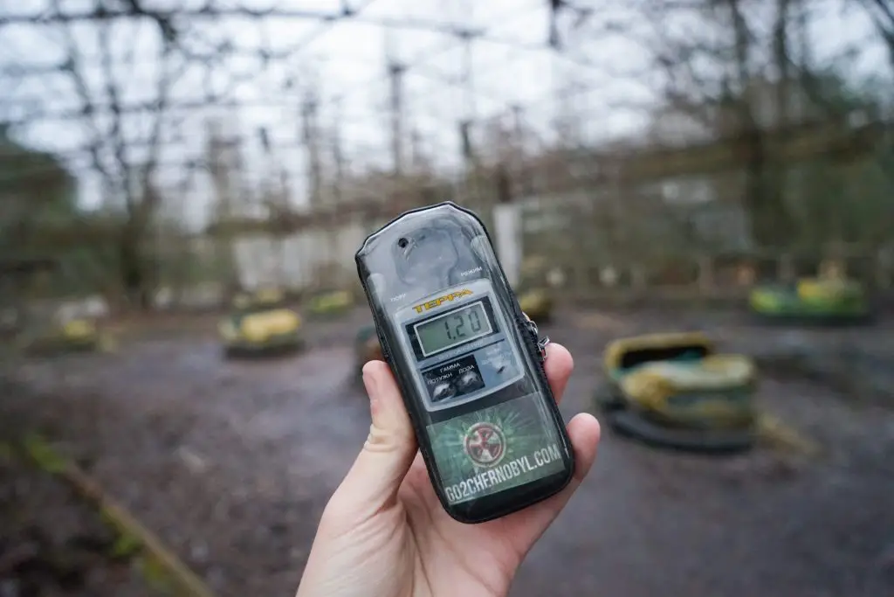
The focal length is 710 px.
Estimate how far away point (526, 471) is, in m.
0.276
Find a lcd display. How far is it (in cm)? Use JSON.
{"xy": [452, 329], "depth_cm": 29.3}
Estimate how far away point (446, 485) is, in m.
0.276
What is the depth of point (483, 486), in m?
0.274
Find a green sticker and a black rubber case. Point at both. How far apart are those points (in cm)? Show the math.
Green sticker: pixel (496, 449), depth ≈ 27.9 cm
Black rubber case: pixel (498, 360), depth ≈ 29.1 cm
Offset in the image plane ≈ 3.4 cm
Depth offset = 29.1 − 27.9 = 1.2 cm
Straight-line distance = √(offset in the image plane² + depth offset²) = √(3.4² + 1.2²) = 3.6 cm
